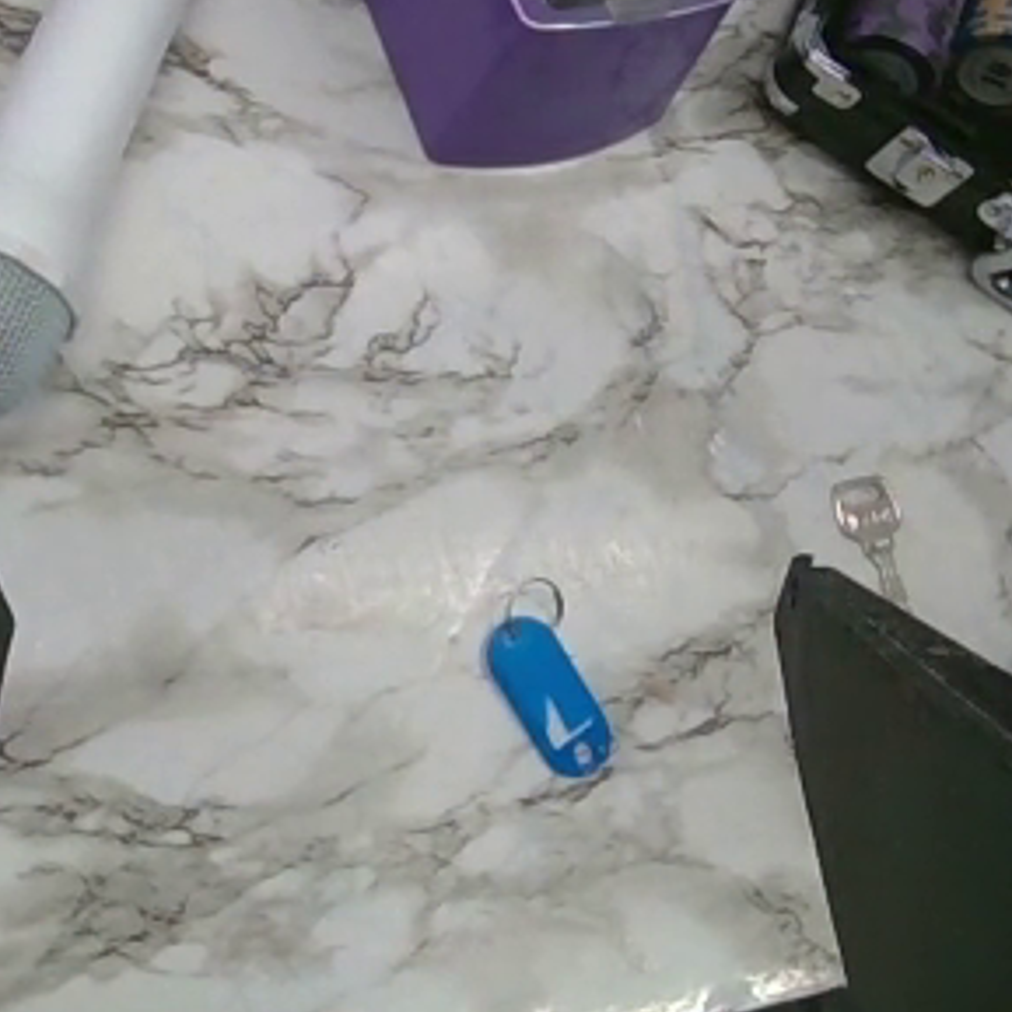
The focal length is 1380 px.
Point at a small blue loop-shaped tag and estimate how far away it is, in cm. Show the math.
Location: (527, 660)
Opposite edges: (502, 621), (596, 773)
Span in pixels = sqrt((596 - 502)^2 + (773 - 621)^2) = 179 px
Real span ≈ 5.0 cm
Distance from the camera = focal length * real span / span in pixels = 1380 * 5.0 / 179 = 38.5 cm
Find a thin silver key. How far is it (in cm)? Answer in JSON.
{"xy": [870, 516], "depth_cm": 45.0}
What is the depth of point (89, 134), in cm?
35.5
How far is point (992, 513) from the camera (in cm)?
47.0
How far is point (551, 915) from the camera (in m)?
0.371
